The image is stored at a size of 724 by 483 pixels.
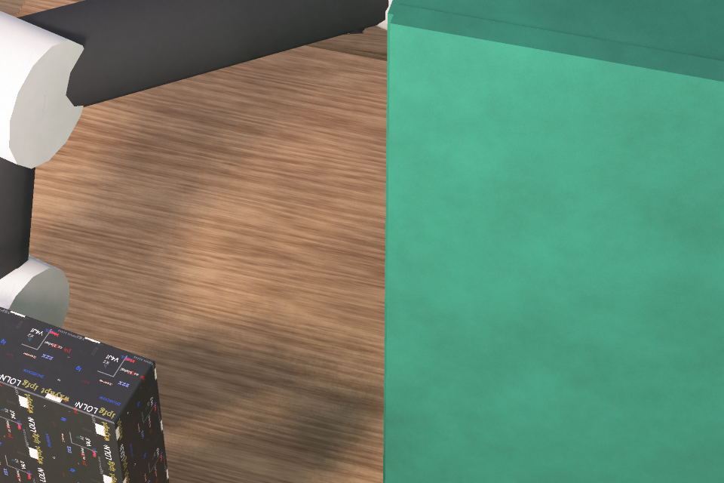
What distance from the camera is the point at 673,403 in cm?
136.3

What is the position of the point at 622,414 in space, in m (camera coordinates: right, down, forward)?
(0.168, 0.112, 1.385)

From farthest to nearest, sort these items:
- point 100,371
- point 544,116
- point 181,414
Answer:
point 181,414, point 100,371, point 544,116

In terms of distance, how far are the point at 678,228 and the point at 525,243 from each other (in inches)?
3.79

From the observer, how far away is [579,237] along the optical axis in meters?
1.272

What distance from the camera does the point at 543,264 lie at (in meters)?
1.298

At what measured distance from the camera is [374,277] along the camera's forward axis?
1881mm

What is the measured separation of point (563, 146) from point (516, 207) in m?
0.063

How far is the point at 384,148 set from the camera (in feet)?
6.513

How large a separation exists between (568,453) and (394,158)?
27.9 centimetres

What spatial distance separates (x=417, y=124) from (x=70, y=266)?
2.357 ft

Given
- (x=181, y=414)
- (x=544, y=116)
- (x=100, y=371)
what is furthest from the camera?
(x=181, y=414)

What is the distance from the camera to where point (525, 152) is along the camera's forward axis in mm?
1232

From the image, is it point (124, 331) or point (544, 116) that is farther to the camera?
point (124, 331)

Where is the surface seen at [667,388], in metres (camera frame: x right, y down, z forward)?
(0.192, 0.092, 1.354)

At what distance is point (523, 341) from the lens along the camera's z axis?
1357 millimetres

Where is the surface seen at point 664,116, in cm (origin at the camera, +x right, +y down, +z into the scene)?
(16.6, -6.9, 118.3)

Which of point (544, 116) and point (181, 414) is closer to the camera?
point (544, 116)

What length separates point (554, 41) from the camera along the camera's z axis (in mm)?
1175

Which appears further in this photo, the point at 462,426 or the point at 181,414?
the point at 181,414

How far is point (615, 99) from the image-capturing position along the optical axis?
118.3 centimetres

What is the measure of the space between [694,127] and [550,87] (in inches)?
3.26

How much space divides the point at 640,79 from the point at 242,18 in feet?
1.543
